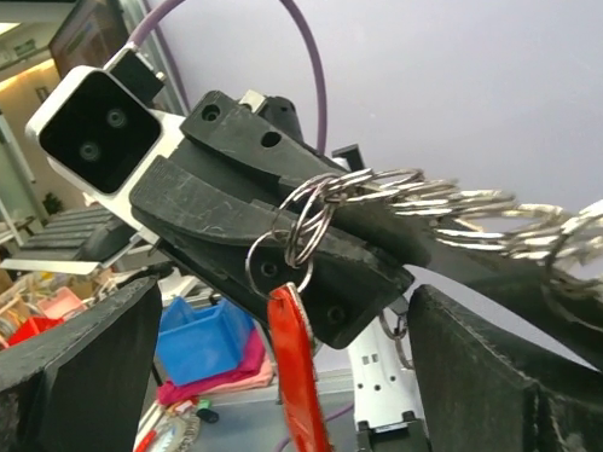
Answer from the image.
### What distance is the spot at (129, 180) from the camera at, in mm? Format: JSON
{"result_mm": 223}

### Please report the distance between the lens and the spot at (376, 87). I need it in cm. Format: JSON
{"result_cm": 71}

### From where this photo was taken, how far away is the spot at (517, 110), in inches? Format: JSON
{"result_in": 27}

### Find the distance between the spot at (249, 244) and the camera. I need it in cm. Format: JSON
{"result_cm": 17}

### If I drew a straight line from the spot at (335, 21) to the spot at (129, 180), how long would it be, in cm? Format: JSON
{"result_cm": 55}

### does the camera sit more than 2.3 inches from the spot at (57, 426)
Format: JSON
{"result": true}

